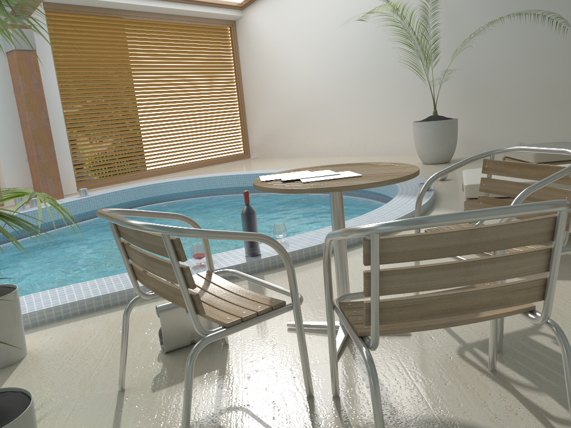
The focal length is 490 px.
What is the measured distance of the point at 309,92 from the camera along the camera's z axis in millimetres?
9919

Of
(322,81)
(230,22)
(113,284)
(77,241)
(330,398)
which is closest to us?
(330,398)

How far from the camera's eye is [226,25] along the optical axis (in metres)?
10.6

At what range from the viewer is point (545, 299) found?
1356 millimetres

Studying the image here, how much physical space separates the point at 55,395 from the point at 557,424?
5.85ft

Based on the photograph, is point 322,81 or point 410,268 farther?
point 322,81

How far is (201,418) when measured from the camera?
1696 millimetres

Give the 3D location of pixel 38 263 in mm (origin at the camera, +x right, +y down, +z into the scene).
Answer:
(-2467, 499, 4943)

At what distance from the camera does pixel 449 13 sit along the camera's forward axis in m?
7.85

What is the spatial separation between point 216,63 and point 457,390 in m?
10.1

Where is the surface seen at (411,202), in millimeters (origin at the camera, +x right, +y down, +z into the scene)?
(1145, -109, 4503)

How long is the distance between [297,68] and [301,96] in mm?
558

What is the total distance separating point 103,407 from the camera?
182 centimetres

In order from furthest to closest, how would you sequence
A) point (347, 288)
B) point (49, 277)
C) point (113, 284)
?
point (49, 277) > point (113, 284) > point (347, 288)

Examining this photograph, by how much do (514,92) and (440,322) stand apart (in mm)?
7092

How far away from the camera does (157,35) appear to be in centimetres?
954

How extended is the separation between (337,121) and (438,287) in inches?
339

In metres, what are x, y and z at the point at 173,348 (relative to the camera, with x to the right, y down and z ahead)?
(-0.50, 0.60, 2.20)

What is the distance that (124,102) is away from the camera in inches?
361

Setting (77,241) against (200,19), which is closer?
(77,241)

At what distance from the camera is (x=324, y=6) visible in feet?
30.4

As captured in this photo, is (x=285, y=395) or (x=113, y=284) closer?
(x=285, y=395)

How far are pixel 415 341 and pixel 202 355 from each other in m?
0.91
